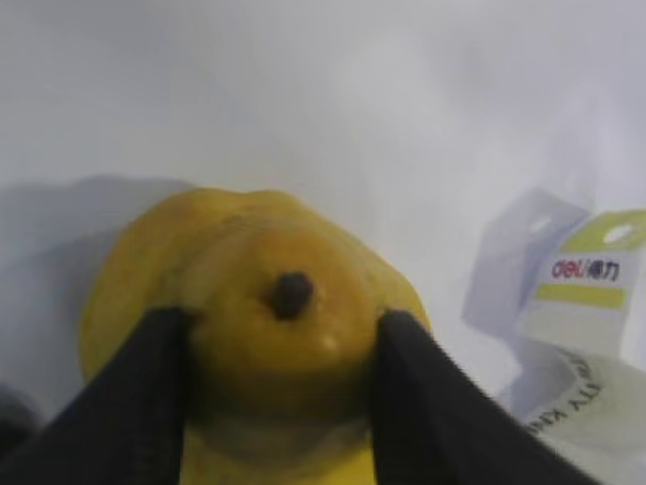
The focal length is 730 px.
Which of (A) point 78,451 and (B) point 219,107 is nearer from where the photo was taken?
(A) point 78,451

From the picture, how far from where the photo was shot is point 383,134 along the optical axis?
19.7cm

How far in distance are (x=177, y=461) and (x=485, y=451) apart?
51 mm

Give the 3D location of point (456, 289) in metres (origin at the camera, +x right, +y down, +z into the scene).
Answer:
(0.036, 0.012, 0.205)

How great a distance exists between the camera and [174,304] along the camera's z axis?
0.375ft

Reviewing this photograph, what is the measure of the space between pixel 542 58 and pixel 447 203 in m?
0.05

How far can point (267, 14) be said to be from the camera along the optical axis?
0.19m

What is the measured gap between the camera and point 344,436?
0.369 ft

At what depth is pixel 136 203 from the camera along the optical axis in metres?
0.17

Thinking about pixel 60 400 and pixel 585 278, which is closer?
pixel 60 400

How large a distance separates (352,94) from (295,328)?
10.7cm

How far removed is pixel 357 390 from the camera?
108 mm

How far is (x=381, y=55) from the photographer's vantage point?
0.20 metres

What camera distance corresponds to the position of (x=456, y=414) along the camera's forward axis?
90 mm

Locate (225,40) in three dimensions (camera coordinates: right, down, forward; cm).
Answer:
(-2.5, -5.2, 18.3)

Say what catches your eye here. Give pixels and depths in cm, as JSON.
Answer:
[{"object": "pear", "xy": [267, 400], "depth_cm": 10.3}]

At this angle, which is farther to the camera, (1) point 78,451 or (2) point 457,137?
(2) point 457,137

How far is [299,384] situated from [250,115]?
0.10 metres
